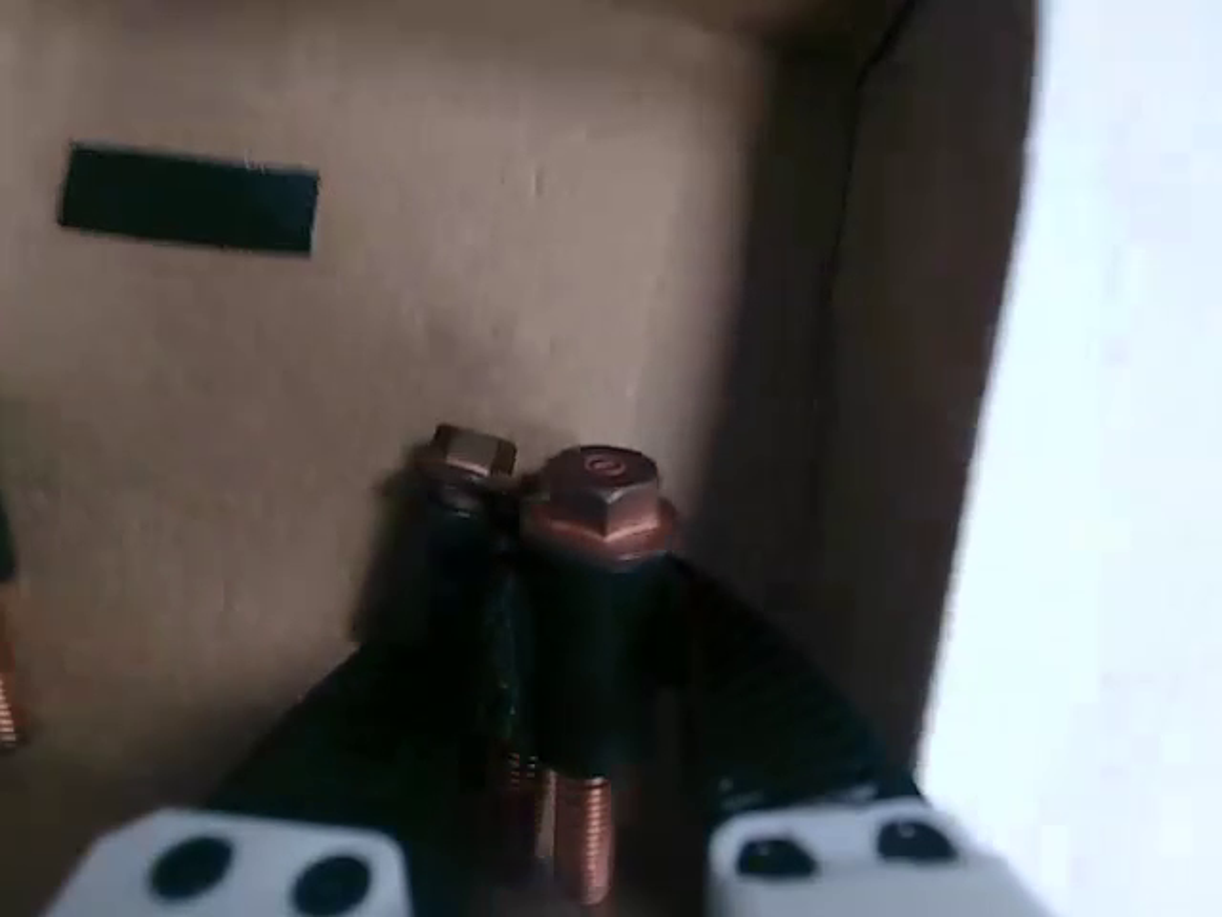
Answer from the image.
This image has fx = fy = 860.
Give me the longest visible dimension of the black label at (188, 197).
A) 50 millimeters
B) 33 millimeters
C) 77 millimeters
A) 50 millimeters
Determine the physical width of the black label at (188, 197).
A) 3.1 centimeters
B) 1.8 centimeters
B) 1.8 centimeters
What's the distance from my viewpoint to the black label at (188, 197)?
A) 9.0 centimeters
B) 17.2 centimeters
B) 17.2 centimeters
